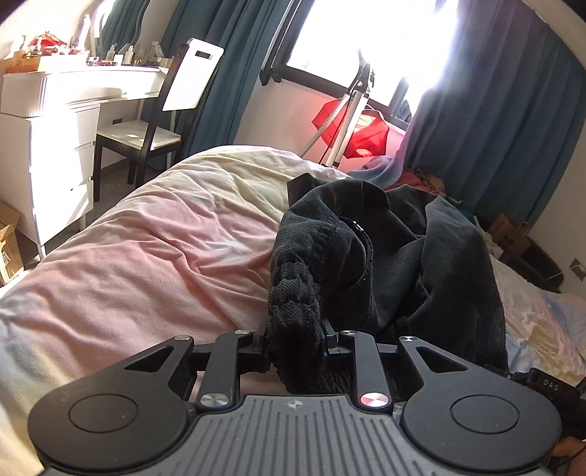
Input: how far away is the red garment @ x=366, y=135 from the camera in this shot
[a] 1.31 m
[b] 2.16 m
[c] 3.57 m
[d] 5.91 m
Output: [a] 1.31 m
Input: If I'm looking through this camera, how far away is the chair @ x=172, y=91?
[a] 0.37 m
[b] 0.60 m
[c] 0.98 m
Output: [c] 0.98 m
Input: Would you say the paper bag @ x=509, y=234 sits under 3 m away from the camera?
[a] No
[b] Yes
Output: [b] Yes
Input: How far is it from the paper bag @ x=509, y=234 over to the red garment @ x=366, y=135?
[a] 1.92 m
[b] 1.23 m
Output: [b] 1.23 m
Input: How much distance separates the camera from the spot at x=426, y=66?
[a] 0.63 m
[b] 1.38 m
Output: [b] 1.38 m
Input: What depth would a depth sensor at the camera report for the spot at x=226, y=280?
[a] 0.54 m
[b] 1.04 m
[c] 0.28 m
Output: [c] 0.28 m
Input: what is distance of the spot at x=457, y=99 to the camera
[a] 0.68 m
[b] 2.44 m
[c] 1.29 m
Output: [c] 1.29 m
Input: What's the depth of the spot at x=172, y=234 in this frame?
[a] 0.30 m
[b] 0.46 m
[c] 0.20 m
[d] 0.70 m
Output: [a] 0.30 m
